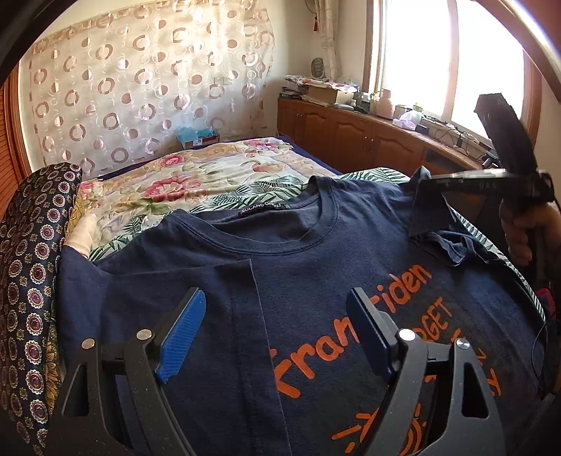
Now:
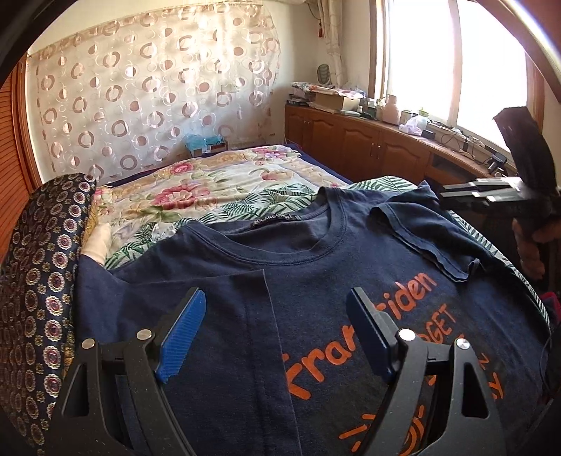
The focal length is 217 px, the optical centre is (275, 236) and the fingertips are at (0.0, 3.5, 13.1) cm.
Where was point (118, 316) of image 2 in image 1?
[101, 309]
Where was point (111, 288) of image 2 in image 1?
[94, 280]
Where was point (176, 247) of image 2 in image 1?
[161, 237]
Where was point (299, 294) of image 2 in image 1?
[288, 285]
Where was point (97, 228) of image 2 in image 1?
[82, 218]
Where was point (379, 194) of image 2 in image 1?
[372, 184]
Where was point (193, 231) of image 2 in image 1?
[179, 221]
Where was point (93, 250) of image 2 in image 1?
[77, 241]
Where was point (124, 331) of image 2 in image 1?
[107, 324]
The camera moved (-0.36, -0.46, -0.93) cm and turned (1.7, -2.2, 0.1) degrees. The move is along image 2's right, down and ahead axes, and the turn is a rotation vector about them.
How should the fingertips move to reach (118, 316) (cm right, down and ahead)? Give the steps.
In image 1: (101, 309)
Lens distortion: too large to triangulate
Estimated depth ≈ 13.3 cm
Right of the camera ≈ -12.7 cm
Down from the camera ≈ 6.6 cm
From the fingertips = (right, down, depth) - fingertips = (-12.7, 6.6, 13.3) - (0.0, 3.5, 13.1) = (-12.7, 3.1, 0.2) cm
Would closing now pinch that exact spot? no
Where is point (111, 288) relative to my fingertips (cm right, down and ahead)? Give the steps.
In image 1: (94, 280)
Lens distortion: too large to triangulate
Estimated depth ≈ 14.1 cm
Right of the camera ≈ -13.8 cm
Down from the camera ≈ 4.5 cm
From the fingertips = (right, down, depth) - fingertips = (-13.8, 4.5, 14.1) - (0.0, 3.5, 13.1) = (-13.8, 1.0, 1.0) cm
Would closing now pinch that exact spot? no
